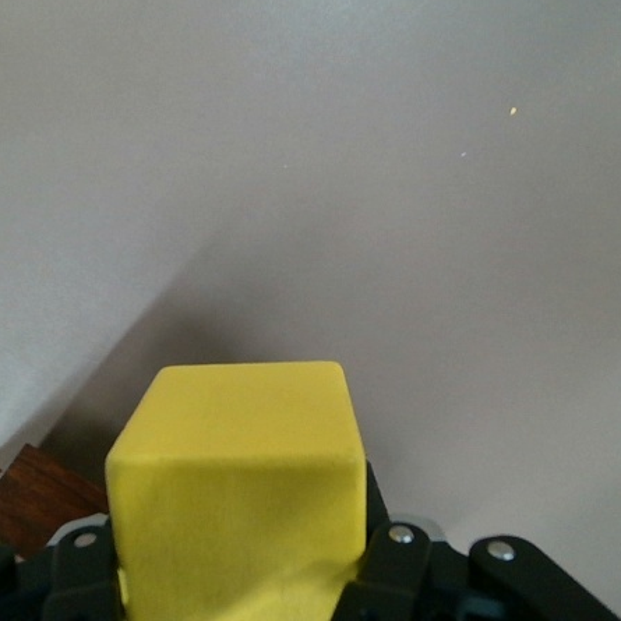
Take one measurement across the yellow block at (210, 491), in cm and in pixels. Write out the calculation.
Physical span: about 5.0 cm
Endpoints: (108, 491), (364, 491)
Apparent span = 364 - 108 = 256 px
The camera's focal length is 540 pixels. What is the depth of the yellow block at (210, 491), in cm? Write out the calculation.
Depth = focal length * physical span / apparent span = 540 * 5.0 / 256 = 10.5 cm
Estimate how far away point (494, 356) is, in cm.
45.3
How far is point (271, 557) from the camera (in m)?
0.10
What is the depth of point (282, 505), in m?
0.10
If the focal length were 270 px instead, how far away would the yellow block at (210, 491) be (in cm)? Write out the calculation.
Depth = focal length * physical span / apparent span = 270 * 5.0 / 256 = 5.3 cm
